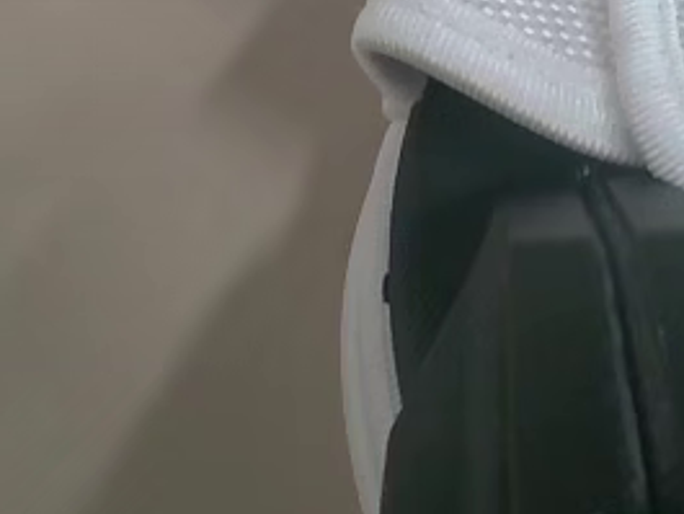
Operator: Could you work out the distance between the surface at (x=233, y=365) and the surface at (x=677, y=145)? In cm, please.
Robot: 5.2 cm
Operator: Find the distance between the surface at (x=548, y=1) and the camera. In cm, please.
Robot: 9.5 cm
Operator: What depth would a depth sensor at the camera report for the surface at (x=233, y=365)? In cm, please.
Robot: 11.1 cm
Operator: Which object, the surface at (x=584, y=337) or the surface at (x=455, y=130), has more distance to the camera?
Robot: the surface at (x=455, y=130)
Operator: Find out if the surface at (x=447, y=89) is farther than 20 cm from the camera
Reply YES or NO.
Robot: NO
Operator: How far away does the surface at (x=677, y=145) sit from the point where this was shot? In cm, please.
Robot: 8.7 cm
Operator: How far off is the surface at (x=548, y=1) from the surface at (x=584, y=337)? In cm, please.
Robot: 4.3 cm
